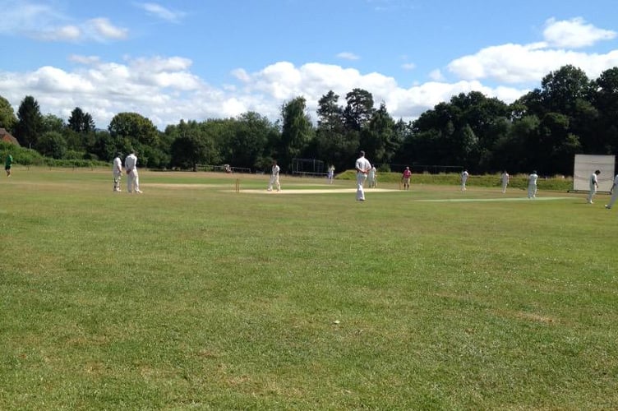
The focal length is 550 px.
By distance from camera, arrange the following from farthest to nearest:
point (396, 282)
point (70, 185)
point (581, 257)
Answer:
point (70, 185) > point (581, 257) > point (396, 282)

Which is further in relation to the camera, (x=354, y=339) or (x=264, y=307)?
(x=264, y=307)

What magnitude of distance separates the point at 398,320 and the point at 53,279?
4.62 meters

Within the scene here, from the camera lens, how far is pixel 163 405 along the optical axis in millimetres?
3961

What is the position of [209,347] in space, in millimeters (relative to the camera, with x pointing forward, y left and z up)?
(5055, 917, -1313)

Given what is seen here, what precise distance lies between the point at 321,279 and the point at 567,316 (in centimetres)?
318

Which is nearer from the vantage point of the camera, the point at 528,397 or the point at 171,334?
the point at 528,397

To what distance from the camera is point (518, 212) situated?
866 inches

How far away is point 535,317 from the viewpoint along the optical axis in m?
6.25

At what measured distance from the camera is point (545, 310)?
6535 mm

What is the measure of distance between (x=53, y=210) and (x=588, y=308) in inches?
559

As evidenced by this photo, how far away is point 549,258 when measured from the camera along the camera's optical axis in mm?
10062

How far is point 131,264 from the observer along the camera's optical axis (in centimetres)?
842

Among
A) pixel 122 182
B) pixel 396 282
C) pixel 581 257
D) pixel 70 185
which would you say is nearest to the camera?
pixel 396 282

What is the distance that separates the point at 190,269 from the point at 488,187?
62209 mm

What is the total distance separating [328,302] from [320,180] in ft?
228

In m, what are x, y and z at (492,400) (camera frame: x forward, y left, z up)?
(4.18, -1.41, -1.49)

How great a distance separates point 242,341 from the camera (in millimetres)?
5230

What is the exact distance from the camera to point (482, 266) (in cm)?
914

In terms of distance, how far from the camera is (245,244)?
1055 centimetres

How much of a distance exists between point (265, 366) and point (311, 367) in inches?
15.5

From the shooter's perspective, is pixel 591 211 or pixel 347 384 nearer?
pixel 347 384

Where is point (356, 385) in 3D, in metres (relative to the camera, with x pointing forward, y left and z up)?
(4.34, -0.38, -1.44)
